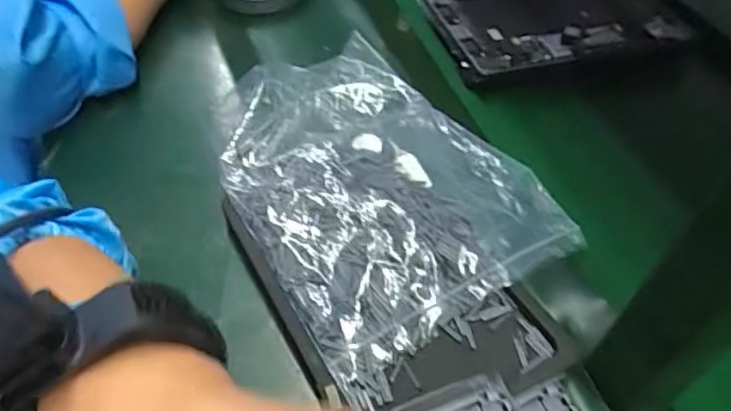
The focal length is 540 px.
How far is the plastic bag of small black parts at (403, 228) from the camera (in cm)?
43.9
